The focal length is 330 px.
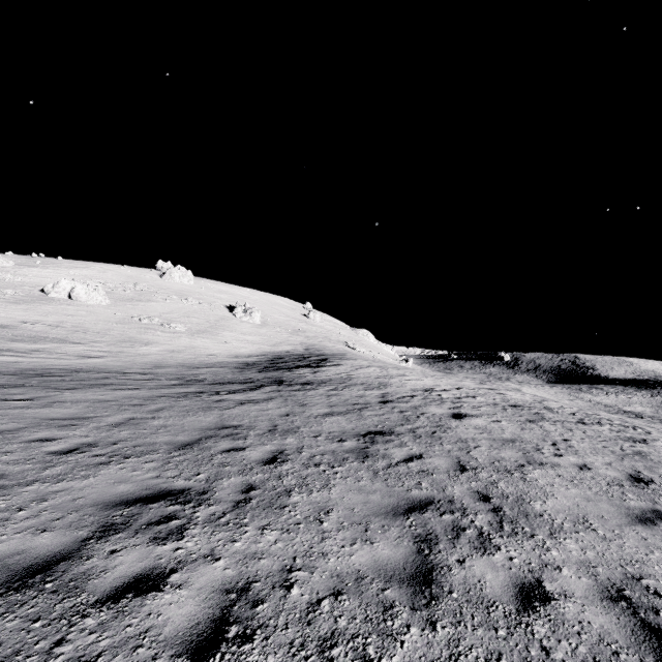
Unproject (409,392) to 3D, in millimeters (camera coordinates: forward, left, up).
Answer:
(17141, -4044, -3187)

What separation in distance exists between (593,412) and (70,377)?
28.5m

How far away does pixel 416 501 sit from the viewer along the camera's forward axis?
5559mm

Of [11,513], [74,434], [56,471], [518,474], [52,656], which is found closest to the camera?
[52,656]

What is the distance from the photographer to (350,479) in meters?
6.29

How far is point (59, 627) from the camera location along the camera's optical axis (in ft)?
9.27

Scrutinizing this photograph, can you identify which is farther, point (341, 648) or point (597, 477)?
point (597, 477)

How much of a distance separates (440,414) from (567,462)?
185 inches

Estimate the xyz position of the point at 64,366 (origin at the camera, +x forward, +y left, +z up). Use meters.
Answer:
(18.88, 15.19, -2.03)

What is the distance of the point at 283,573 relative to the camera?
367cm

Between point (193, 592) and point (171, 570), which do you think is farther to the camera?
point (171, 570)

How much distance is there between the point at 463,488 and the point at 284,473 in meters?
3.37

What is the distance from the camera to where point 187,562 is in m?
3.75

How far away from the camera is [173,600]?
10.5 feet

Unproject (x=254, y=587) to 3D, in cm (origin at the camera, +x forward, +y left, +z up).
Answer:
(344, 79, -266)

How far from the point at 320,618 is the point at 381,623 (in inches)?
22.6

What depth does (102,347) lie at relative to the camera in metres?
29.3

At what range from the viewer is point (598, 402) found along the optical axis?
5419 cm

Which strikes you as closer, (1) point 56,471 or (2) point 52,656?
(2) point 52,656

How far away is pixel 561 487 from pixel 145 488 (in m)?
7.63

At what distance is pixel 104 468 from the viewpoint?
607cm

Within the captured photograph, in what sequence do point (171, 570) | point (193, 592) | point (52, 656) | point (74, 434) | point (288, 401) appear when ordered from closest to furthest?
point (52, 656) < point (193, 592) < point (171, 570) < point (74, 434) < point (288, 401)

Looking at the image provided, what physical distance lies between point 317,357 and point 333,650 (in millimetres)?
34335
